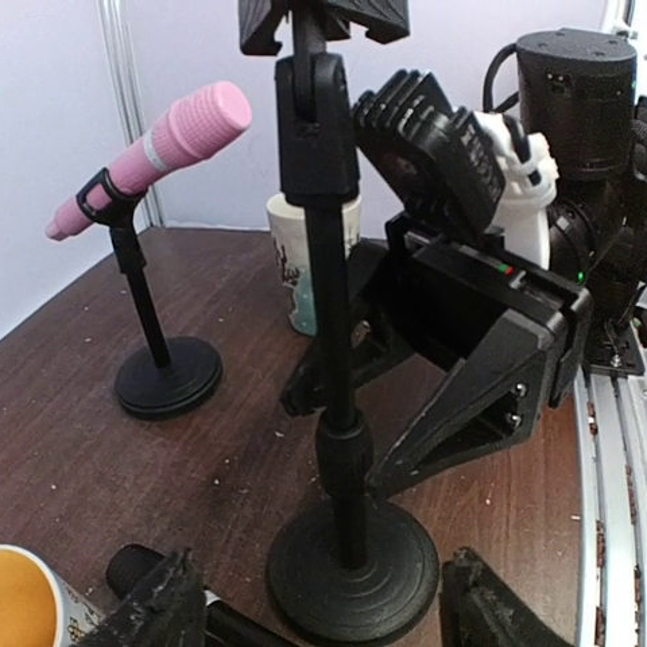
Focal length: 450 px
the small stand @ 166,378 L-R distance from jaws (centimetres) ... 14.8 left
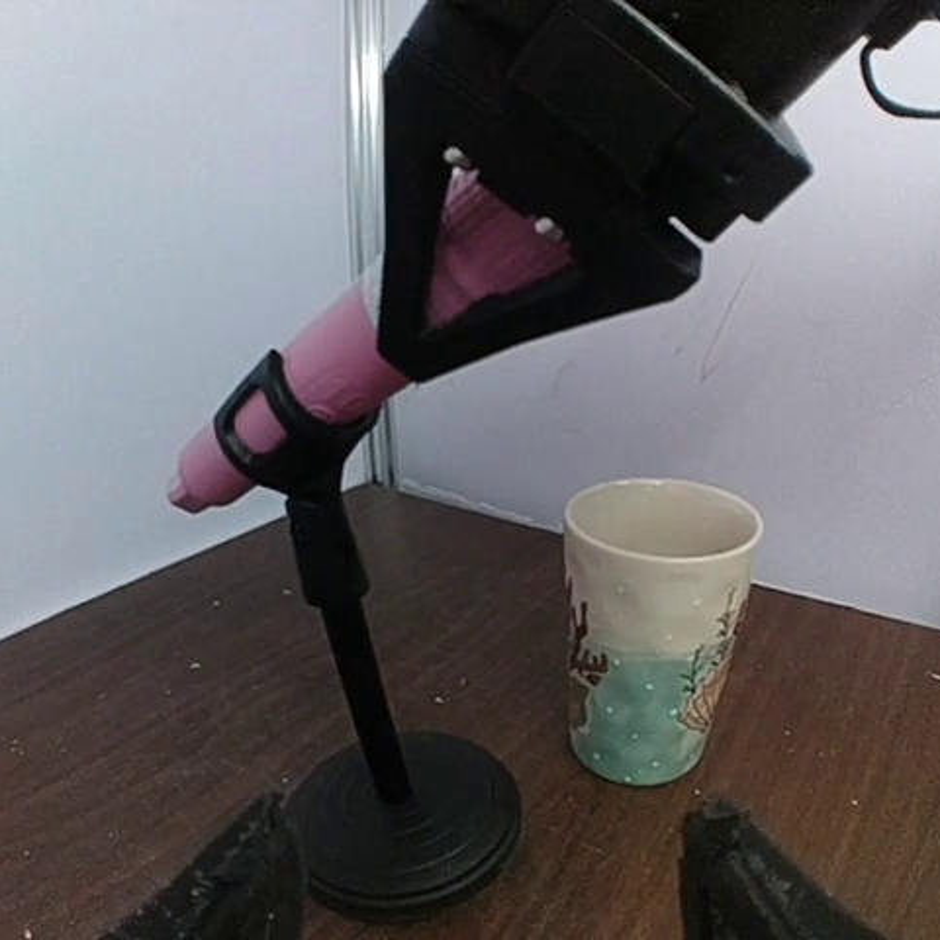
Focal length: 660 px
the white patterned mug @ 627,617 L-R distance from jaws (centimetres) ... 5.7 right
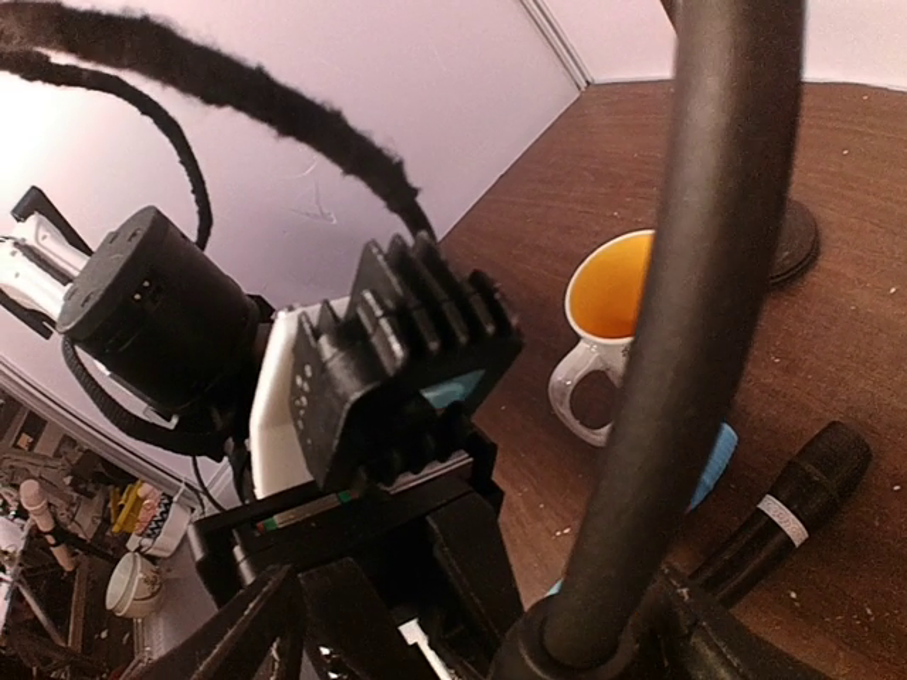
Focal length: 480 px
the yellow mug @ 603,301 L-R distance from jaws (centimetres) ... 9.2 right
